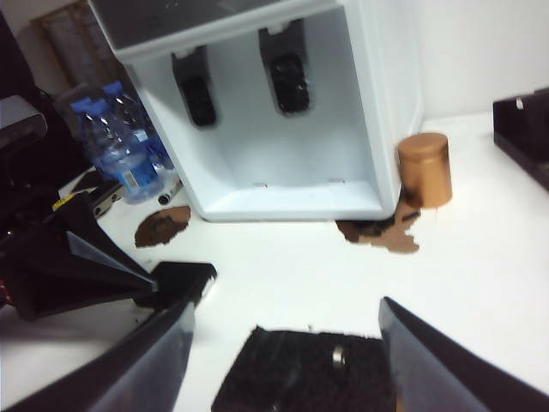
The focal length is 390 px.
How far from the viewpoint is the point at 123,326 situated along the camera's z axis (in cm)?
38.1

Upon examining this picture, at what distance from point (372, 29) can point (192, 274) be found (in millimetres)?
273

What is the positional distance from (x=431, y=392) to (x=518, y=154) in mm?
406

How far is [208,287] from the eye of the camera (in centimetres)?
38.9

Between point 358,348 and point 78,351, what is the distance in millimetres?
273

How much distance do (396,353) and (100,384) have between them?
0.207ft

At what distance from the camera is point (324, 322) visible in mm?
316

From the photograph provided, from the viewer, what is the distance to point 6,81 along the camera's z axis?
90.9 centimetres

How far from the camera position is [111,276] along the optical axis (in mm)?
241

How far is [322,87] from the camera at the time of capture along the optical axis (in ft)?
1.197

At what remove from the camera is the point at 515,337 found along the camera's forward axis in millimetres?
262

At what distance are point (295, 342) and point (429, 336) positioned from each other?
195mm

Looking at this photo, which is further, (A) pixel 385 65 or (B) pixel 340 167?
(B) pixel 340 167

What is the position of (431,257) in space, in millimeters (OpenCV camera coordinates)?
(132, 46, 339)

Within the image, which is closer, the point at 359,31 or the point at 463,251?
the point at 359,31

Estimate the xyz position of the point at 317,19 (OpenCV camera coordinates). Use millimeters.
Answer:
(31, -152, 320)

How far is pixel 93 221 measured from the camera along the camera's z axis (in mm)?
271

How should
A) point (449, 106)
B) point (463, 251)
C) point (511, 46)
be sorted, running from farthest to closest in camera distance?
point (449, 106) > point (511, 46) > point (463, 251)

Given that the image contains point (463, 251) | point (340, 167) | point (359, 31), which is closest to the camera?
point (359, 31)

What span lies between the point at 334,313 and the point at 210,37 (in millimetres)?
250

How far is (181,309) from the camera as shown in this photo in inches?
4.07

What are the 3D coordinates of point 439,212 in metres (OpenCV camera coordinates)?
(0.158, 0.007, 0.385)

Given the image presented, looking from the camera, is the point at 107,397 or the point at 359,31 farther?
the point at 359,31
